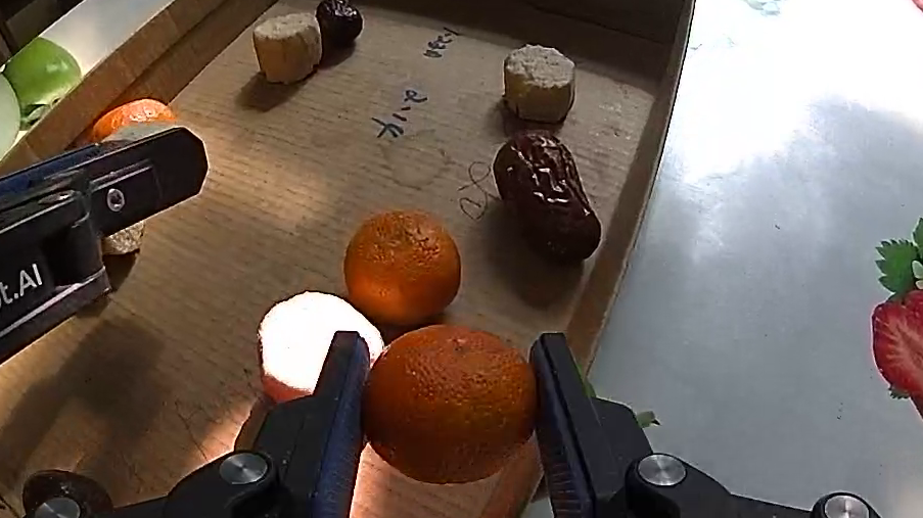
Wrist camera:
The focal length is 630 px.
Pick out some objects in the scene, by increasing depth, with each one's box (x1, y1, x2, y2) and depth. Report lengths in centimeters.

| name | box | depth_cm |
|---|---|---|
| white round object | [258, 291, 383, 402] | 14.8 |
| dried red date | [493, 131, 602, 262] | 18.7 |
| white round object | [504, 45, 575, 124] | 22.4 |
| white round object | [252, 12, 322, 84] | 24.5 |

